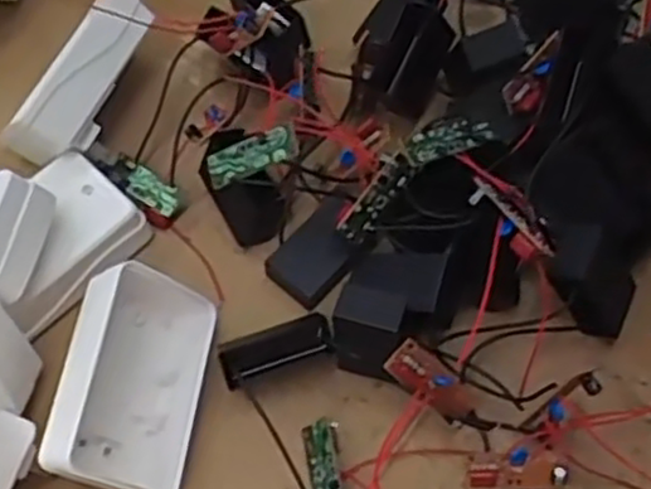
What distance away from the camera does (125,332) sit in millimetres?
384

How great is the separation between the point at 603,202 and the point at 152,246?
214 mm

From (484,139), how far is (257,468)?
18.1 cm

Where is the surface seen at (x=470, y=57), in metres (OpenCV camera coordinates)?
(0.069, -0.089, 0.410)

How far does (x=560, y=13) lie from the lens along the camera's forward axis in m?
0.485

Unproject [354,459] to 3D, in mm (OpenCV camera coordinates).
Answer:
(13, 94, 375)

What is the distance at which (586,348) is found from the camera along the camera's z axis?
398 mm

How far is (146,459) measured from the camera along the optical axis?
37.3 cm

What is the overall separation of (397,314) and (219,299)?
9.6 centimetres

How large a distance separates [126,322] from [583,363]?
0.210 meters

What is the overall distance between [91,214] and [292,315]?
0.105 m

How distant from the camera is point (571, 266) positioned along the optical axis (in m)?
0.365

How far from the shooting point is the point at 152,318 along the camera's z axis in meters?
0.389

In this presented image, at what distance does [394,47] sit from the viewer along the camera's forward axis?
43.8cm

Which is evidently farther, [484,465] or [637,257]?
[637,257]

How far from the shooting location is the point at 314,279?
1.308 feet

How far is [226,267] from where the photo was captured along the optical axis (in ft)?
1.374

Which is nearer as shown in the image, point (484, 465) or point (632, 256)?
point (484, 465)

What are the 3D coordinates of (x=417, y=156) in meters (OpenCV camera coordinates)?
(0.042, -0.040, 0.392)

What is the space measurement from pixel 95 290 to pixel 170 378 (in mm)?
52
